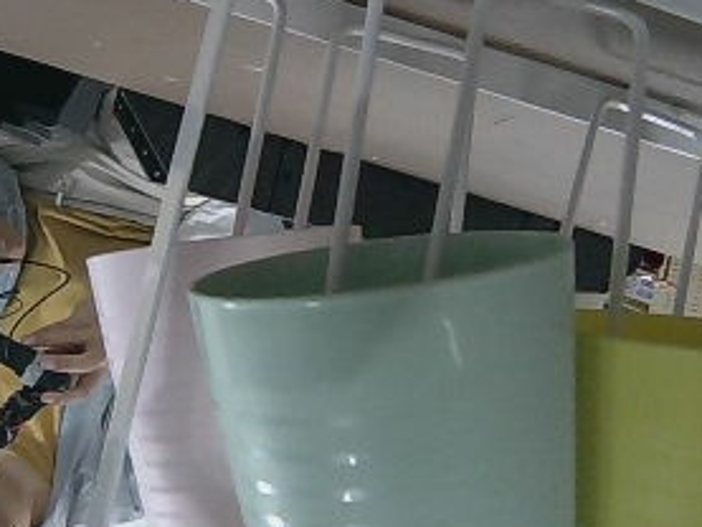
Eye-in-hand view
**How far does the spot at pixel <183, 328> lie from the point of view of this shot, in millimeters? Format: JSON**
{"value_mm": 291}

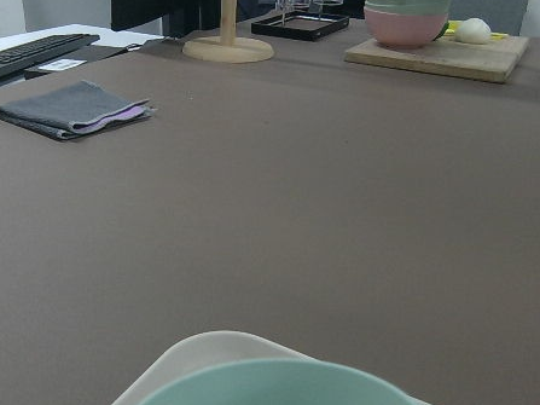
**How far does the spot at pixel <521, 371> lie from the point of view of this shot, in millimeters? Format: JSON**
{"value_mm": 285}

